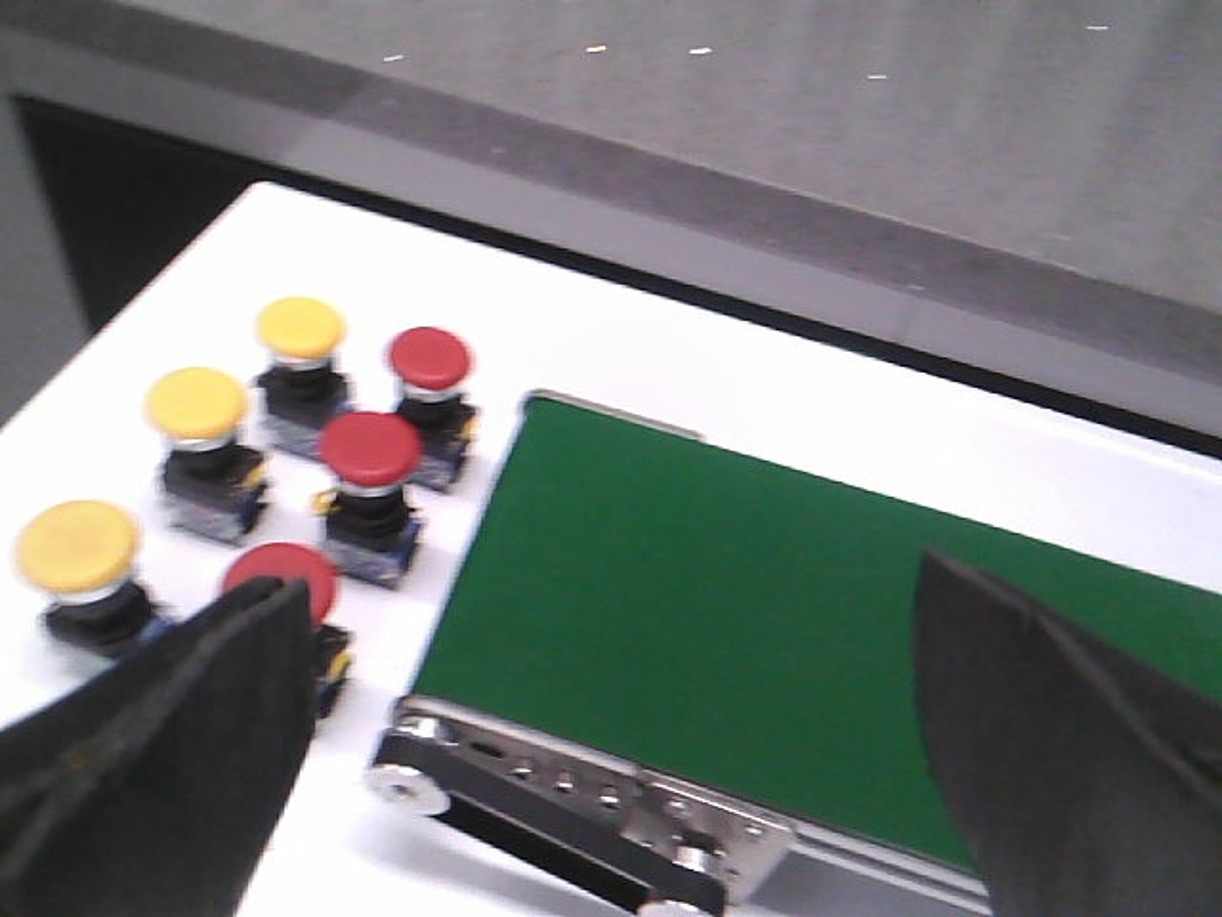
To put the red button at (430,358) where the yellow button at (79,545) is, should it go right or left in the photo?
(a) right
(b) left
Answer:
(b)
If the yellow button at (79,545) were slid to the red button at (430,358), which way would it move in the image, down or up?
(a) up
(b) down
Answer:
(a)
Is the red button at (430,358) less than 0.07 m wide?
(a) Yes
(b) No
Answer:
(a)
